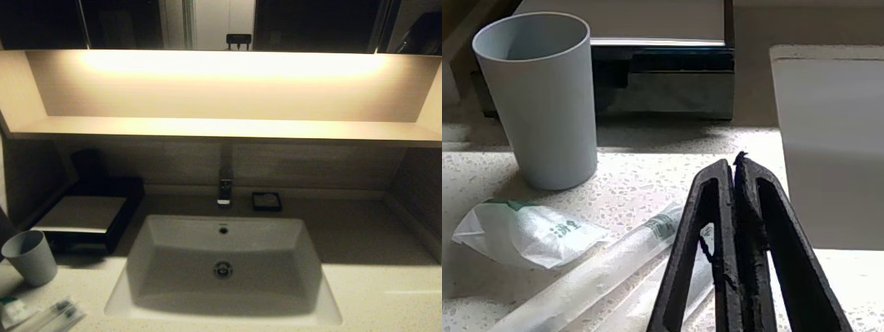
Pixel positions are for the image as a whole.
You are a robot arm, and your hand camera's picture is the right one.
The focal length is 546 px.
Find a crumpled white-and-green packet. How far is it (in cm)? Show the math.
Location: (530, 231)
Opposite edges: (528, 268), (538, 206)
Size in pixels = √((538 - 528)² + (268 - 206)²) = 63 px
Real size ≈ 3.9 cm
Depth = focal length · real size / size in pixels = 546 · 3.9 / 63 = 33.8 cm
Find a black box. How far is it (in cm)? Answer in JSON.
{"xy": [646, 31], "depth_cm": 45.6}
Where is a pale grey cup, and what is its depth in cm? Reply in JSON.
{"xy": [541, 98], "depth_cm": 35.0}
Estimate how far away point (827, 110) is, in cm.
62.4
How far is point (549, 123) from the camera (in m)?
0.366
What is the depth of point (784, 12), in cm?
64.5
